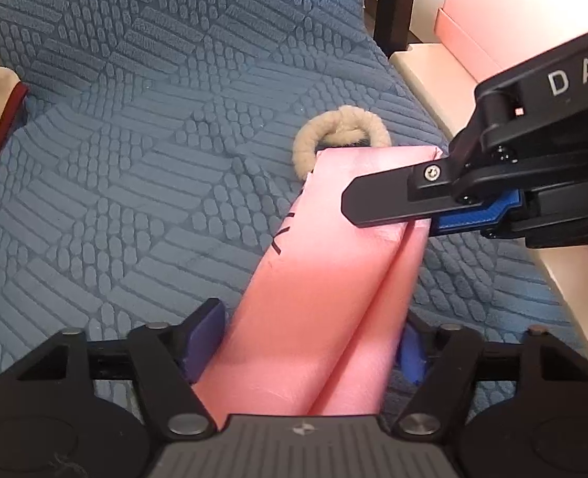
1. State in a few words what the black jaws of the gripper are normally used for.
Grasping and holding objects
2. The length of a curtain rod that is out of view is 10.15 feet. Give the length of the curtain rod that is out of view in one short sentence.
The curtain rod is 10.15 feet long.
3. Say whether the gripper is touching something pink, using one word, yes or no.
Yes
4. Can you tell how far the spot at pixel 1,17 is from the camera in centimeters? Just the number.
23.3
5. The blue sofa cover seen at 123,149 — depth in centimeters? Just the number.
25.9
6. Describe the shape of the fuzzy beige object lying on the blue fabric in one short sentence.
It is shaped like a ring.
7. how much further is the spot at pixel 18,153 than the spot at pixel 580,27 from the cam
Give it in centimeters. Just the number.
5.9
